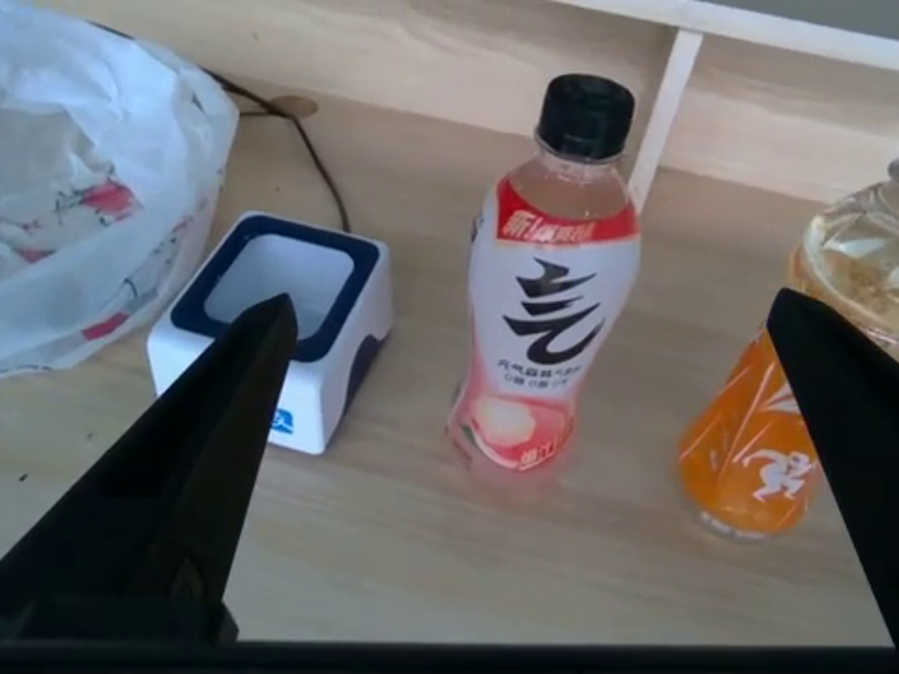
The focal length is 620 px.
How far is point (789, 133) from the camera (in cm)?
54.2
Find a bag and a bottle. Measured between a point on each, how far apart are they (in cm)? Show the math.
Bag: pixel (68, 128), depth ≈ 48.4 cm
Bottle: pixel (555, 234), depth ≈ 20.3 cm
Difference in the image plane ≈ 38.0 cm
Depth difference = 48.4 - 20.3 = 28.1 cm
Total distance = √(difference in the image plane² + depth difference²) = √(38.0² + 28.1²) = 47.3 cm
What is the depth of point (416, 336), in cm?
40.5
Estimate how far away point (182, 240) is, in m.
0.403
